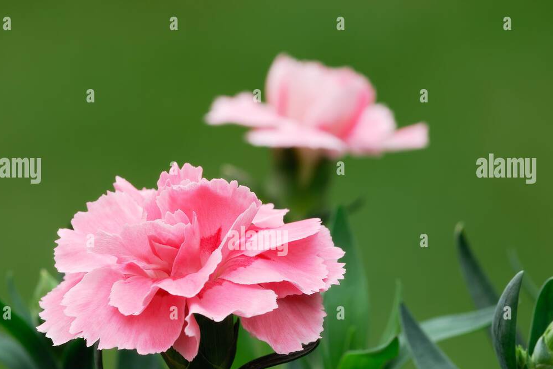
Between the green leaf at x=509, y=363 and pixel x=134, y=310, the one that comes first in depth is pixel x=134, y=310.
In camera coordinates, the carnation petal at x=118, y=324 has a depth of nineteen centimetres.
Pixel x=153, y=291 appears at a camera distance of nineteen centimetres.
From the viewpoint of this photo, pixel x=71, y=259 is nineteen centimetres away.
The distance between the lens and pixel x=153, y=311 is nineteen centimetres.
